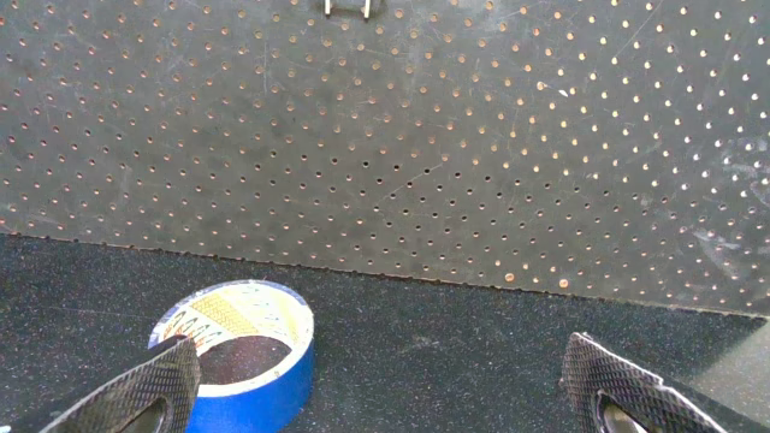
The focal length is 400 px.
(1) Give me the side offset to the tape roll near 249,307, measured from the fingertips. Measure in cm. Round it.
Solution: 9 to the left
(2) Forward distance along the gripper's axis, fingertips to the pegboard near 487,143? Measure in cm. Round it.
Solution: 25
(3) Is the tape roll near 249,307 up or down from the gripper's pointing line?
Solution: down
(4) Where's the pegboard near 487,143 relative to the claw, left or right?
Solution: right
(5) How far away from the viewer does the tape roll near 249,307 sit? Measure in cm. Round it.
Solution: 27
